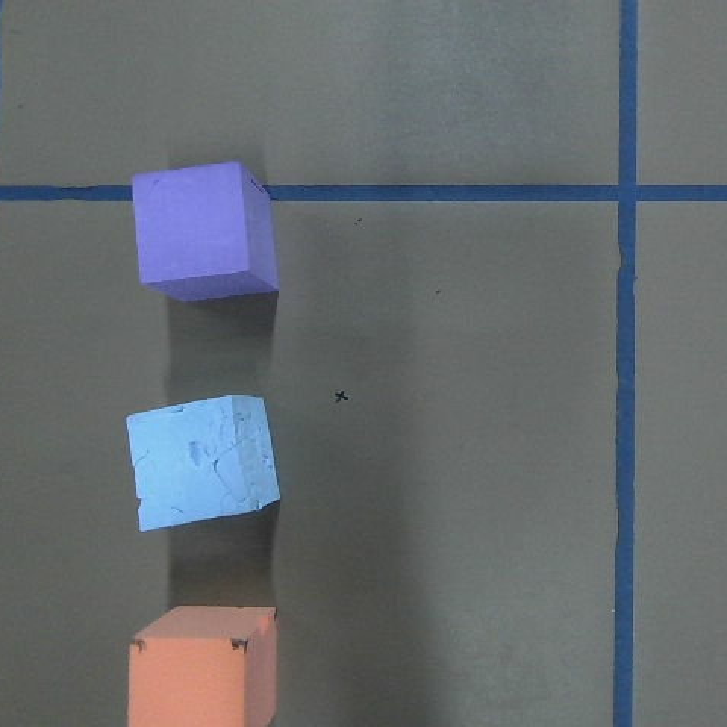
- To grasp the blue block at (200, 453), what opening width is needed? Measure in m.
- Close to 0.076 metres.
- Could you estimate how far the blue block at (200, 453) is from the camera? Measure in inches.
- Close to 14.3 inches.
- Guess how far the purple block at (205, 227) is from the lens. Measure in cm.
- Depth: 36.9 centimetres.
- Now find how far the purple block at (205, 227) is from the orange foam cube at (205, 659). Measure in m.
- 0.220 metres or so.
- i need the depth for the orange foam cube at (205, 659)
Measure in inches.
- The camera is 13.7 inches from the orange foam cube at (205, 659).
